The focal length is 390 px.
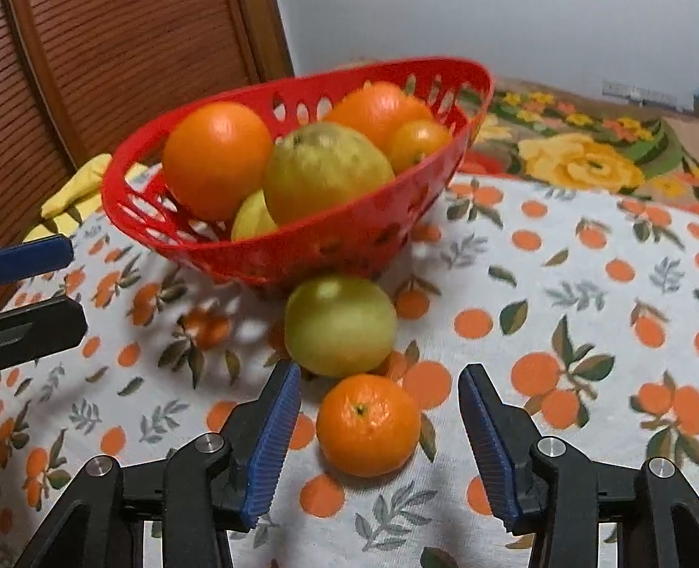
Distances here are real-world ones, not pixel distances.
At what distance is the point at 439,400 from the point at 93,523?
0.154 meters

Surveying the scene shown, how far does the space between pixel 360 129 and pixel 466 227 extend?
103 mm

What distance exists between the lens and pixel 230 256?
15.2cm

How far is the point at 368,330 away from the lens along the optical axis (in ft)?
0.547

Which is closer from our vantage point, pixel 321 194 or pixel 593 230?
pixel 321 194

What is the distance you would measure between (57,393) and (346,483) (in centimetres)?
23.1

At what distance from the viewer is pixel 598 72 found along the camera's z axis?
1.445 meters

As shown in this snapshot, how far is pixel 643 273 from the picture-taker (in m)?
0.192

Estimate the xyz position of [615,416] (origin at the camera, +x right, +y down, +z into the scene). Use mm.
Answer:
(123, 64, 142)

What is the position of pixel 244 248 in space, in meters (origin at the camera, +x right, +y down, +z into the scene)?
(-0.041, -0.013, 0.146)

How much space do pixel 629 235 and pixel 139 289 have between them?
14.74 inches

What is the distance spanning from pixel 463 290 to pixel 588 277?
8.0cm

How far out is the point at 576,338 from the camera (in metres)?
0.177

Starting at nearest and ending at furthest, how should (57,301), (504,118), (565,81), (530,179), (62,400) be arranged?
(57,301) < (62,400) < (530,179) < (504,118) < (565,81)

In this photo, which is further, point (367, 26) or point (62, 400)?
point (367, 26)

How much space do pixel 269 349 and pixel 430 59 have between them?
22.7 cm

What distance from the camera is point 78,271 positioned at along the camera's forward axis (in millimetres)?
333

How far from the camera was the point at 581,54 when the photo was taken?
4.671ft

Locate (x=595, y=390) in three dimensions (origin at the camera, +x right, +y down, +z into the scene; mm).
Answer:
(117, 53, 155)

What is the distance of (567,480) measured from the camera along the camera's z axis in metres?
0.061

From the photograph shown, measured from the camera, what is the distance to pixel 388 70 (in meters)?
0.278

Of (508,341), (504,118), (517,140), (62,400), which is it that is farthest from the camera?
(504,118)
